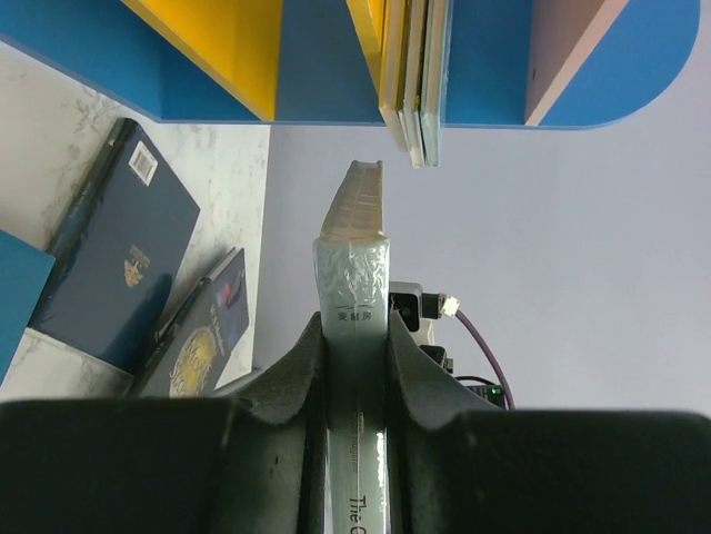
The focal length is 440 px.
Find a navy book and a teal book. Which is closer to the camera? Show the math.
Navy book: at (107, 289), depth ≈ 40.4 cm
Teal book: at (26, 266), depth ≈ 31.3 cm
Depths: 31.3 < 40.4
Closer: teal book
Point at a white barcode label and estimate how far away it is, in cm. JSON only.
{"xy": [141, 161], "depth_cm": 43.6}
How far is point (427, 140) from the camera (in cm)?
32.7
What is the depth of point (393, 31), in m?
0.279
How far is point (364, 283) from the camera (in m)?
0.115
